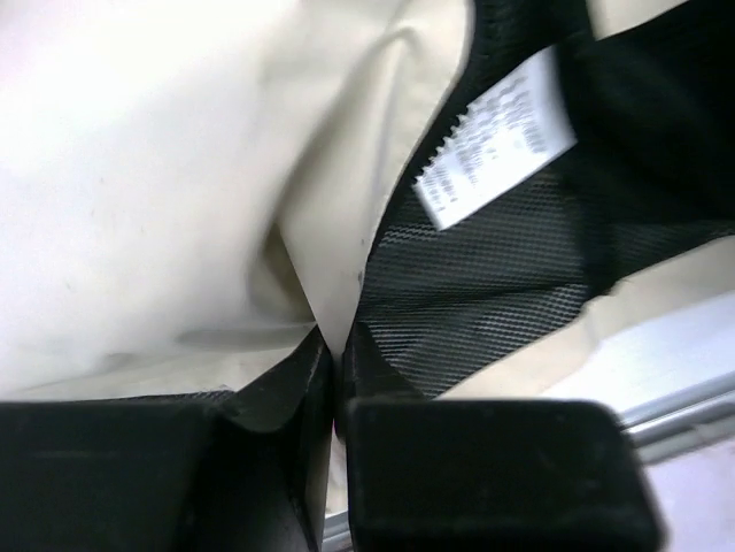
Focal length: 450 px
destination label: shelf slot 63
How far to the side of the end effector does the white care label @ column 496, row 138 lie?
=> right by 54 millimetres
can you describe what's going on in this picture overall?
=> a dark two-fingered gripper is at the bottom of the frame, pinching a fold of smooth cream-coloured material. next to it is some black mesh fabric with a white printed tag on it. a strip of shiny metallic-looking edging shows at the lower right.
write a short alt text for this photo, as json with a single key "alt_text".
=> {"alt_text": "close-up of a dark gripper pinching cream material beside black mesh with a white printed tag"}
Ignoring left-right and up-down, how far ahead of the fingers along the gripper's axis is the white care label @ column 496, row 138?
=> 60 millimetres
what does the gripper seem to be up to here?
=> it seems to be grasping a fold of a soft cream and black item, maybe to move or handle it.
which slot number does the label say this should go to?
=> it should go to shelf slot 63.
